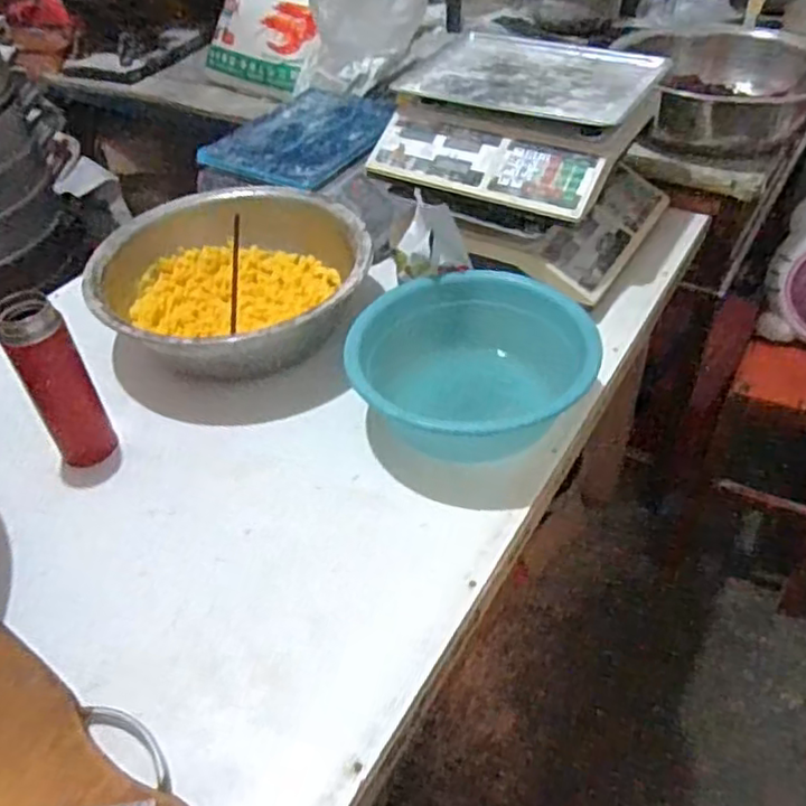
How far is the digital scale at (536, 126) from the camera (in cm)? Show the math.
Edges: (390, 85), (629, 143)
Actual size ≈ 35.4 cm
Size in the image = √((629 − 390)² + (143 − 85)²) = 246 px
Focal length ≈ 740 px
Distance = focal length × actual size / size in the image = 740 × 35.4 / 246 = 106.5 cm
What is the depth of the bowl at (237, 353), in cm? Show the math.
Edges: (82, 274), (367, 272)
Actual size ≈ 38.3 cm
Size in the image = √((367 − 82)² + (274 − 272)²) = 285 px
Distance = focal length × actual size / size in the image = 740 × 38.3 / 285 = 99.4 cm
